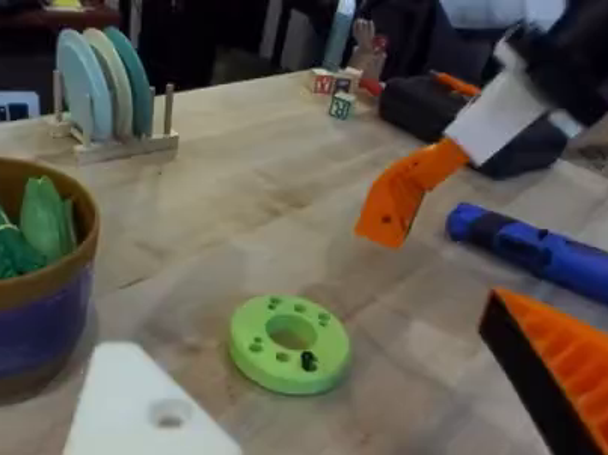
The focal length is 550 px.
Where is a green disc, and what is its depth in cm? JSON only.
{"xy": [288, 336], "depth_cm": 41.5}
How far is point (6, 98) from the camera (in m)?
1.484
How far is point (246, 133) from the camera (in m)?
0.728
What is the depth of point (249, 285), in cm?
46.6
